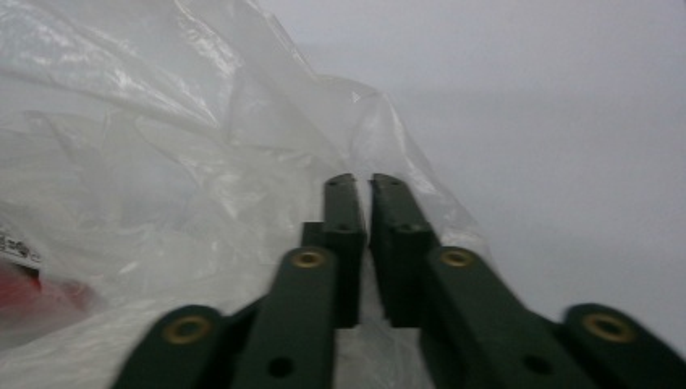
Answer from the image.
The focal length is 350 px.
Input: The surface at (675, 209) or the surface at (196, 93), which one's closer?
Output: the surface at (675, 209)
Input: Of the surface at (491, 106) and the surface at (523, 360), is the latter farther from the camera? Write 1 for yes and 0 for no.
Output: 0
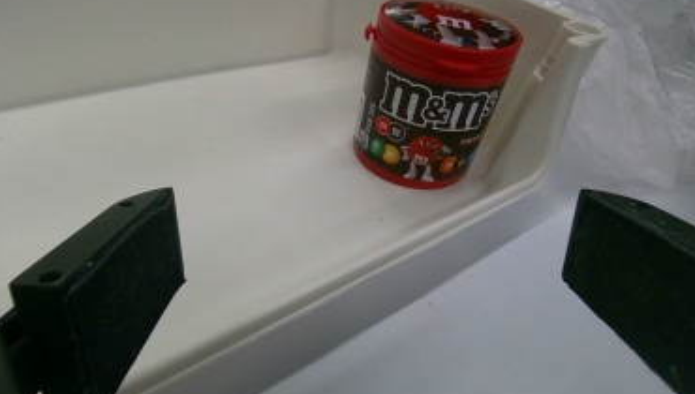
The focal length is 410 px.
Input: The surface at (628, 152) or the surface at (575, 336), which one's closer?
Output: the surface at (575, 336)
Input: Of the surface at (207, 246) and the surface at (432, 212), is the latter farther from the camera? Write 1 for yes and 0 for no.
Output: 1
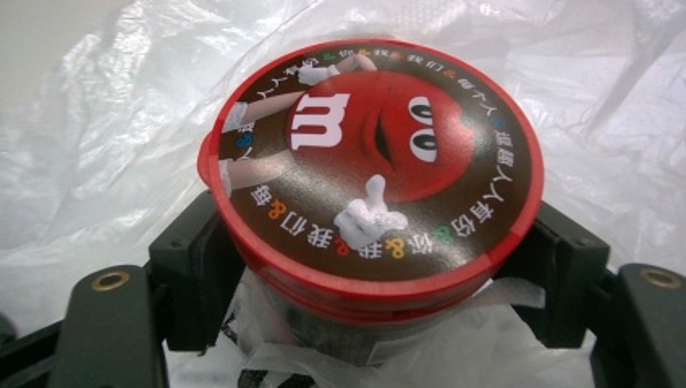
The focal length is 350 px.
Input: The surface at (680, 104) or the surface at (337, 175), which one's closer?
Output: the surface at (337, 175)
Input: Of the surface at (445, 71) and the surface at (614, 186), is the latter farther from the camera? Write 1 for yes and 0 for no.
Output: 1
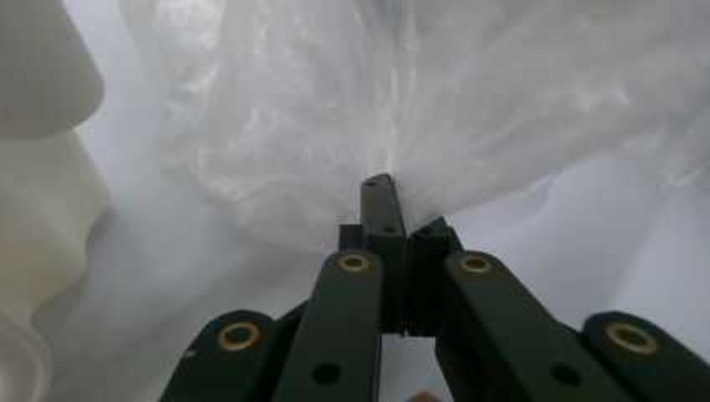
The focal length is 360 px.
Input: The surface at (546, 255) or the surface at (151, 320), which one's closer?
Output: the surface at (151, 320)
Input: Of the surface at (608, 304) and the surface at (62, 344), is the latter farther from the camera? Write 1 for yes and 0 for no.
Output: 0
